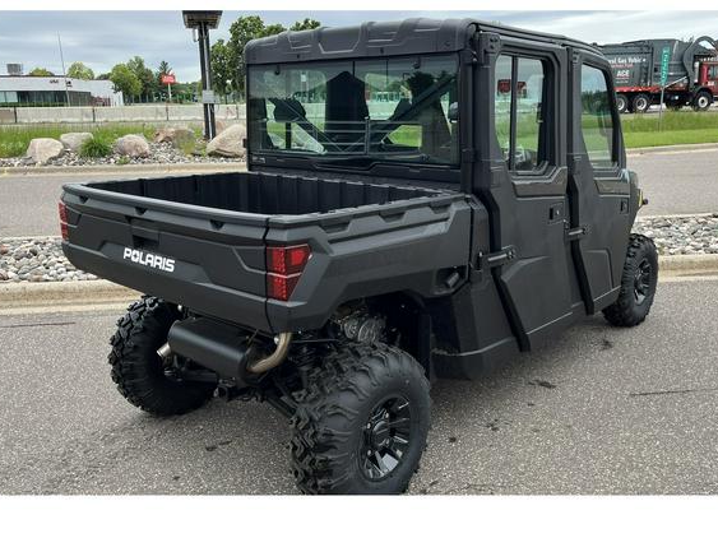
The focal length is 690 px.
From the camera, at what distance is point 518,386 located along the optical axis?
14.3 feet

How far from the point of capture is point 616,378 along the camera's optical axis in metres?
4.48

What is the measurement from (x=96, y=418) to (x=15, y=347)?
59.2 inches

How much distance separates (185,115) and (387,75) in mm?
40222

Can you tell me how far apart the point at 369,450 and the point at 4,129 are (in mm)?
21911

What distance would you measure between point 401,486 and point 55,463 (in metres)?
1.77

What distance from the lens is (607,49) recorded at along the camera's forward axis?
117 ft

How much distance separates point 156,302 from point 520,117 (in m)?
2.30

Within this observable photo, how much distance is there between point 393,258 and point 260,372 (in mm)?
800

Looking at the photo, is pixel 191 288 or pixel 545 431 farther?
pixel 545 431

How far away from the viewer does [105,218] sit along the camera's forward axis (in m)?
3.34

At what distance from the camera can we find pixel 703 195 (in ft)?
35.7

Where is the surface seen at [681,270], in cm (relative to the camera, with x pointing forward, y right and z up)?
(692, 326, -2)

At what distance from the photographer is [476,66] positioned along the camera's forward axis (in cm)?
345

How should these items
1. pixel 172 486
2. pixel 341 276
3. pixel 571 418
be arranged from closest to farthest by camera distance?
pixel 341 276 < pixel 172 486 < pixel 571 418

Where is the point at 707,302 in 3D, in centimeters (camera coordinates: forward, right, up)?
(594, 302, -29)

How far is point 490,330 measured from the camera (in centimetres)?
368

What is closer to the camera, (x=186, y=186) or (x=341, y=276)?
(x=341, y=276)

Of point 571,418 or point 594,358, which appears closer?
point 571,418

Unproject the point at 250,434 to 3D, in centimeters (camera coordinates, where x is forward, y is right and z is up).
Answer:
(380, -59, -91)

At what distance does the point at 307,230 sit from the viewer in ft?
8.65

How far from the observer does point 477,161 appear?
352 centimetres

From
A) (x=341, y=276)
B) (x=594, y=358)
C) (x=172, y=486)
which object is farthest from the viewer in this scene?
(x=594, y=358)
